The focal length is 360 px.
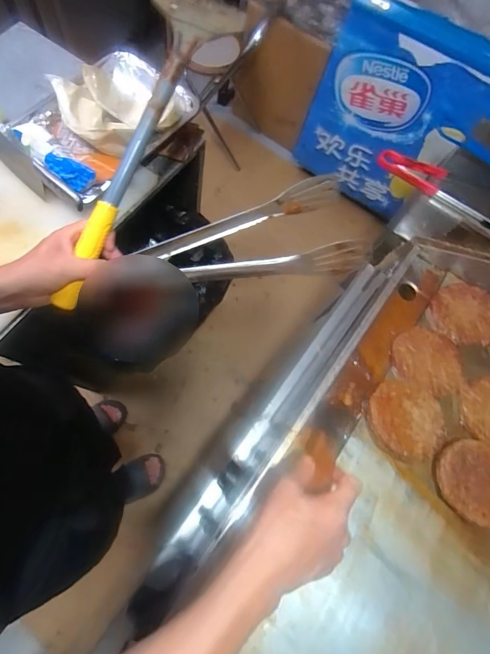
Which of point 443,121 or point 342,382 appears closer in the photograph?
point 342,382

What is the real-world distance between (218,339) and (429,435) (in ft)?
3.400

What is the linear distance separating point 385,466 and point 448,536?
0.324 ft

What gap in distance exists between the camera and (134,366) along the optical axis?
132.4cm

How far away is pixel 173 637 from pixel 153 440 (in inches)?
40.32

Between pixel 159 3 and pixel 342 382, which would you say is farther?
pixel 342 382

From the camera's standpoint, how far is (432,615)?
1.607 ft

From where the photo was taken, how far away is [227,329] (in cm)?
154.5

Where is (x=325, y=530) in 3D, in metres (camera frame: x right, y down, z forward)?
(0.068, 0.181, 0.376)

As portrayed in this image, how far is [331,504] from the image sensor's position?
0.387 metres

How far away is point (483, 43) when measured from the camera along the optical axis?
922mm

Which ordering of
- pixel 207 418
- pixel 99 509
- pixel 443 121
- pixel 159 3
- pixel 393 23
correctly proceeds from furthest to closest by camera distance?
1. pixel 207 418
2. pixel 443 121
3. pixel 393 23
4. pixel 99 509
5. pixel 159 3

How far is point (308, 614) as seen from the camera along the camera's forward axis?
0.478m

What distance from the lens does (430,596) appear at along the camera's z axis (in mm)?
494

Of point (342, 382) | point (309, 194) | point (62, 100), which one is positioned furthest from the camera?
point (309, 194)

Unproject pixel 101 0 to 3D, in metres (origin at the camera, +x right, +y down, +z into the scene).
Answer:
(-0.487, -1.112, 1.036)

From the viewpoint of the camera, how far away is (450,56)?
957 millimetres

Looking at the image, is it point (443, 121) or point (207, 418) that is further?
point (207, 418)

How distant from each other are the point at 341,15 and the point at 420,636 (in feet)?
4.810

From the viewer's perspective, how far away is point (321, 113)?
131.0cm

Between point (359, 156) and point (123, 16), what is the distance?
3.237 ft

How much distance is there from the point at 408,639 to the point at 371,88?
129.7 cm

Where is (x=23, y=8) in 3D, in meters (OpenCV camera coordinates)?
(-0.727, -1.042, 0.968)
